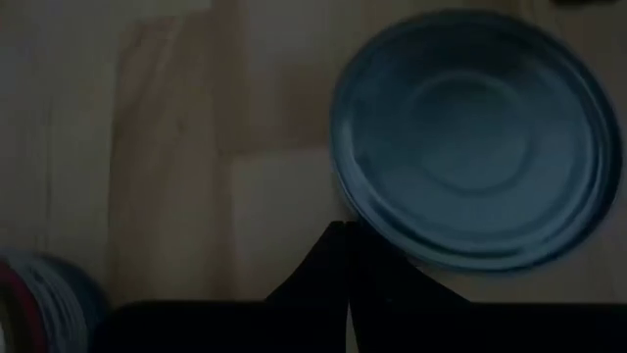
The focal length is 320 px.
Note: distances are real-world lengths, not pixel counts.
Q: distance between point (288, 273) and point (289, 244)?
Approximately 10 mm.

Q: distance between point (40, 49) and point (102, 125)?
Approximately 55 mm.

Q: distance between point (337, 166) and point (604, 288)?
Approximately 102 mm.

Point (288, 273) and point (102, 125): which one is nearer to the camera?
Point (288, 273) is nearer the lens.

